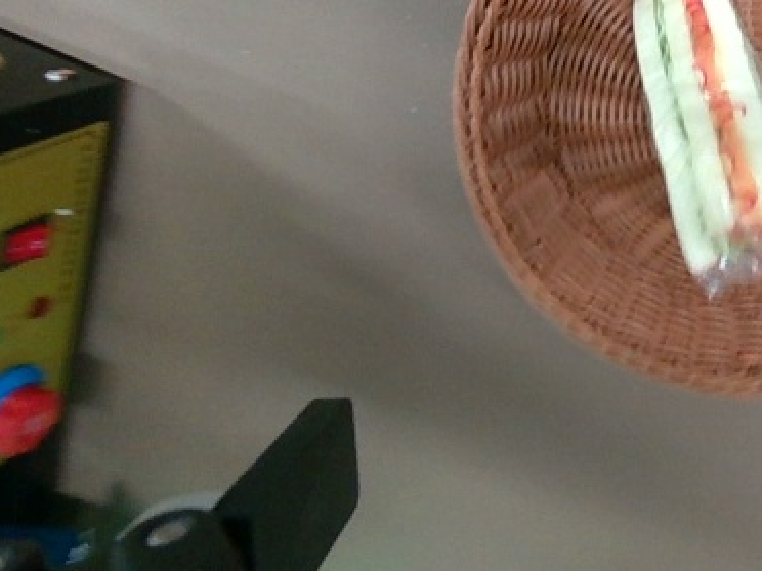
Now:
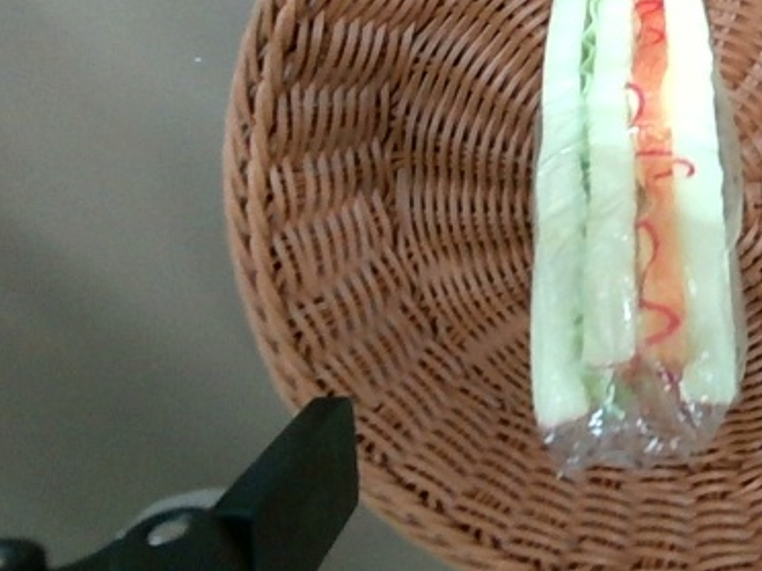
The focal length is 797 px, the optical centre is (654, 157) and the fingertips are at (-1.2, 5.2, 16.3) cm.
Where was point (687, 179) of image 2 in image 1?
[742, 116]
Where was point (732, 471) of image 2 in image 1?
out of view
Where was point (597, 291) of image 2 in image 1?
[705, 195]
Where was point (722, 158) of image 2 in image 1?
[761, 99]
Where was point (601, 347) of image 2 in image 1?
[715, 225]
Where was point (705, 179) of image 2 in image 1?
[752, 114]
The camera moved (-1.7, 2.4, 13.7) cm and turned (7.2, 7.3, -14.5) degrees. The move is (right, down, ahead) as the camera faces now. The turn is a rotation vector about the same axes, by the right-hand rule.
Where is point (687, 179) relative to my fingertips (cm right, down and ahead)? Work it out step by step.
Same point in image 1: (742, 116)
Lens distortion: small
Corrected for the turn = (742, 116) rotated by (-7.2, -7.3, 14.5) degrees = (636, 226)
Parallax in x = 636 - 687 = -51 px
Pixels from centre = 636 - 654 = -18 px
Depth = (focal length · move right - pixels from centre · move ahead) / parallax = (797 · (-1.7) - (-18) · 13.7) / (-51) = (-1354.9 - (-246.6)) / (-51) = -1108.3 / (-51) = 21.7 cm
Right of the camera = (x - centre x) · depth / focal length = (687 - 654) · 21.7 / 797 = 0.9 cm
Down from the camera = (y - centre y) · depth / focal length = (179 - 157) · 21.7 / 797 = 0.6 cm
From the fingertips = (right, down, depth) - fingertips = (0.9, 0.6, 21.7) - (-1.2, 5.2, 16.3) = (2.1, -4.6, 5.4) cm
Between the fingers? no
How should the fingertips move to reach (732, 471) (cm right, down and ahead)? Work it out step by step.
Same point in image 1: out of view, so can't triangulate
Estimated depth ≈ 30.2 cm
Right of the camera = (x - centre x) · depth / focal length = (732 - 654) · 30.2 / 797 = 3.0 cm
Down from the camera = (y - centre y) · depth / focal length = (471 - 157) · 30.2 / 797 = 11.9 cm
From the fingertips = (right, down, depth) - fingertips = (3.0, 11.9, 30.2) - (-1.2, 5.2, 16.3) = (4.2, 6.7, 13.9) cm
Between the fingers? no
